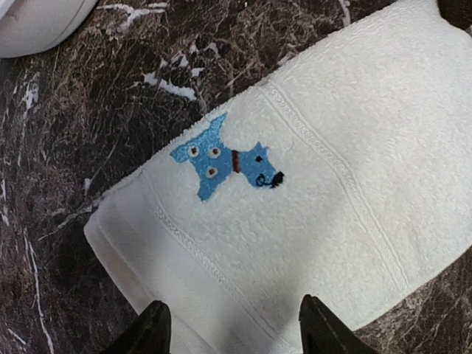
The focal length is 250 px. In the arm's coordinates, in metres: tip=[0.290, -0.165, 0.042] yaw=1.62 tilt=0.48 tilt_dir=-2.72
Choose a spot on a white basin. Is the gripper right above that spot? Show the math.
White basin: at (35, 26)
Where the gripper would land: (245, 286)
Error right in the image ≈ -0.129 m
Error up in the image ≈ 0.159 m
Image right, in the arm's axes = (cos(yaw), sin(yaw)) = (cos(1.62), sin(1.62)) = (-0.049, 0.999)
Image up, in the arm's axes = (-sin(yaw), cos(yaw)) = (-0.999, -0.049)
Move = error right × image right + error up × image up = -0.129 × (-0.049, 0.999) + 0.159 × (-0.999, -0.049) = (-0.153, -0.137) m
Target = tip + move = (0.290, -0.165) + (-0.153, -0.137) = (0.137, -0.302) m
Distance to move = √((-0.153)² + (-0.137)²) = 0.205 m
Lined up (within 0.02 m)? 0.205 ≥ 0.02, so no
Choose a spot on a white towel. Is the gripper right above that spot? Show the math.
White towel: at (363, 121)
Where the gripper would land: (245, 286)
Error right in the image ≈ 0.059 m
Error up in the image ≈ 0.080 m
Image right, in the arm's axes = (cos(yaw), sin(yaw)) = (cos(1.62), sin(1.62)) = (-0.049, 0.999)
Image up, in the arm's axes = (-sin(yaw), cos(yaw)) = (-0.999, -0.049)
Move = error right × image right + error up × image up = 0.059 × (-0.049, 0.999) + 0.080 × (-0.999, -0.049) = (-0.083, 0.055) m
Target = tip + move = (0.290, -0.165) + (-0.083, 0.055) = (0.207, -0.110) m
Distance to move = √((-0.083)² + 0.055²) = 0.100 m
Lined up (within 0.02 m)? 0.100 ≥ 0.02, so no
